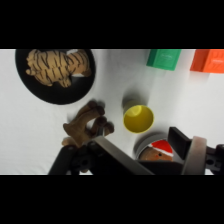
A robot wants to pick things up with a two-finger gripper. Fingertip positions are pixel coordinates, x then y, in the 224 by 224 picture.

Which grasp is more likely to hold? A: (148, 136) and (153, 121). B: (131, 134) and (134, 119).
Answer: B

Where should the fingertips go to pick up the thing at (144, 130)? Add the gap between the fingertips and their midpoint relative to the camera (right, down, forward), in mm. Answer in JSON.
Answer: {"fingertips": [[118, 110], [147, 105]], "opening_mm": 90, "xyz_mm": [64, -16, 373]}

